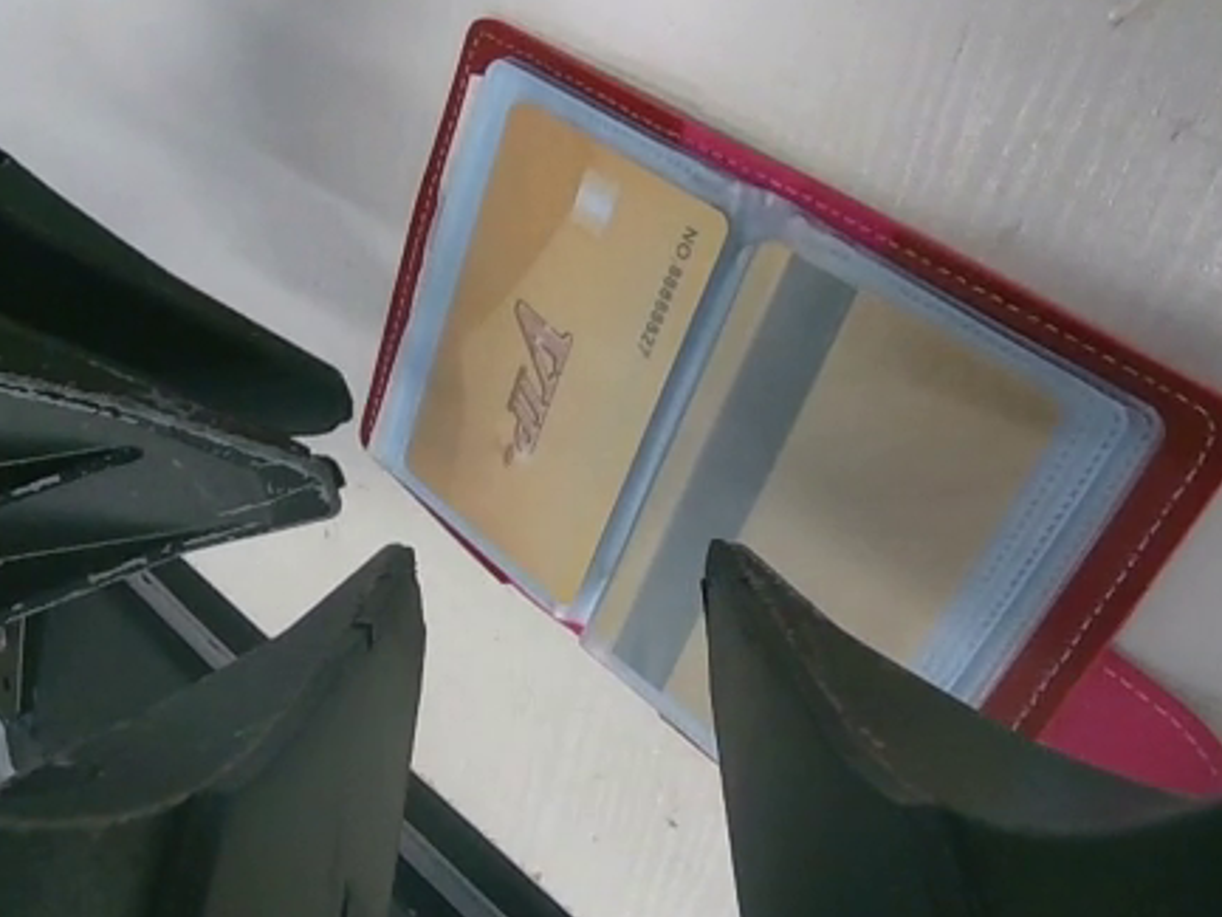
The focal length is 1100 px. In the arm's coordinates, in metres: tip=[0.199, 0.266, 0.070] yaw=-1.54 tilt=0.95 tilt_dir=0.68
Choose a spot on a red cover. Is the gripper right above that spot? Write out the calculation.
Red cover: at (1203, 424)
Spot straight below the gripper: (769, 501)
Gap right in the picture ≈ 0.064 m
Gap up in the picture ≈ 0.020 m
Picture right, in the arm's axes = (cos(yaw), sin(yaw)) = (cos(-1.54), sin(-1.54)) = (0.031, -1.000)
Picture up, in the arm's axes = (-sin(yaw), cos(yaw)) = (1.000, 0.031)
Move = gap right · picture right + gap up · picture up = 0.064 · (0.031, -1.000) + 0.020 · (1.000, 0.031) = (0.022, -0.063) m
Target = tip + move = (0.199, 0.266) + (0.022, -0.063) = (0.221, 0.203) m
Distance to move = √(0.022² + (-0.063)²) = 0.067 m
Lined up (within 0.02 m)? 0.067 ≥ 0.02, so no
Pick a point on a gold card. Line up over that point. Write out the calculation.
Gold card: at (588, 263)
Spot straight below the gripper: (769, 501)
Gap right in the picture ≈ -0.038 m
Gap up in the picture ≈ 0.040 m
Picture right, in the arm's axes = (cos(yaw), sin(yaw)) = (cos(-1.54), sin(-1.54)) = (0.031, -1.000)
Picture up, in the arm's axes = (-sin(yaw), cos(yaw)) = (1.000, 0.031)
Move = gap right · picture right + gap up · picture up = -0.038 · (0.031, -1.000) + 0.040 · (1.000, 0.031) = (0.039, 0.039) m
Target = tip + move = (0.199, 0.266) + (0.039, 0.039) = (0.238, 0.305) m
Distance to move = √(0.039² + 0.039²) = 0.055 m
Lined up before the move (within 0.02 m)? 0.055 ≥ 0.02, so no
